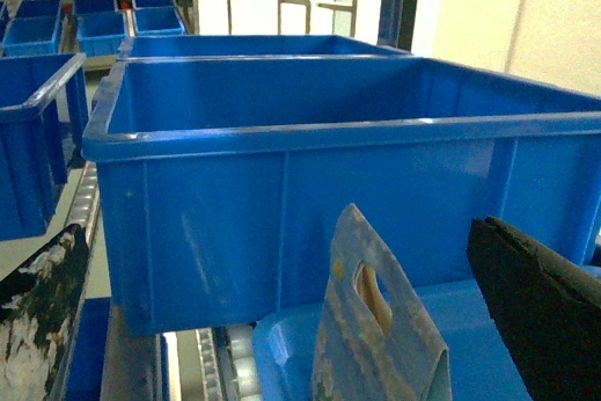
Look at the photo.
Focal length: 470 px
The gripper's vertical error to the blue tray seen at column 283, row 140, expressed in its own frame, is 100 mm down.
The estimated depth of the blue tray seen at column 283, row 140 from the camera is 324 mm.
